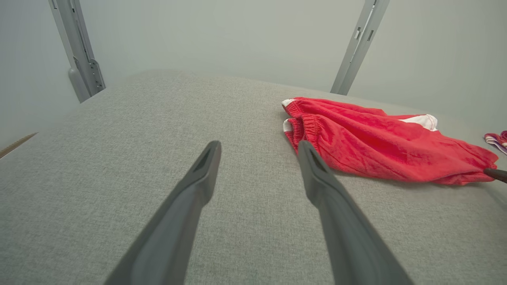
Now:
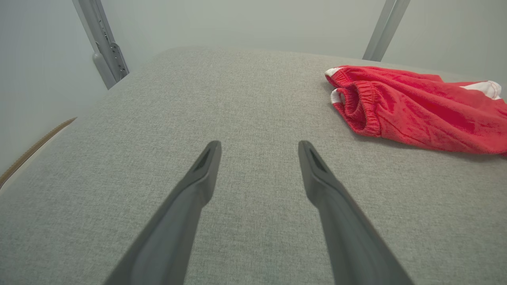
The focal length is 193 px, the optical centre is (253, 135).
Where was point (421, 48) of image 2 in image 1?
[382, 83]
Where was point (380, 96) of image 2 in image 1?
[321, 128]
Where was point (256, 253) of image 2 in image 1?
[187, 274]
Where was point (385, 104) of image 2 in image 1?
[326, 136]
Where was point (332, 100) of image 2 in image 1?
[284, 129]
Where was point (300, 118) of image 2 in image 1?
[253, 144]
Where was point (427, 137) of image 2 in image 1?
[363, 167]
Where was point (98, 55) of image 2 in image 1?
[74, 70]
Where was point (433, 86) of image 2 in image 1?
[375, 119]
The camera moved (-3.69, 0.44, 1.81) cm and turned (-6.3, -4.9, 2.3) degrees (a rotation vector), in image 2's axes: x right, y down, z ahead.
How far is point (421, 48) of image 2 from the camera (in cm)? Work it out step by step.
Match in image 1: (382, 83)
Lens distortion: too large to triangulate
Estimated depth ≈ 66.2 cm
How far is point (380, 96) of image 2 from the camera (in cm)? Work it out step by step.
Match in image 1: (321, 128)
Lens distortion: small
With the camera's turn undone = (321, 128) rotated by (6.3, 4.9, -2.3) degrees = (340, 103)
Parallax in x = 340 − 380 = -40 px
Pixels from centre = 340 − 253 = 87 px
Depth = (focal length × move right − pixels from centre × move ahead) / parallax = (193 × (-3.69) − 87 × 1.81) / (-40) = (-712.17 − 157.47) / (-40) = -869.64 / (-40) = 21.7 cm
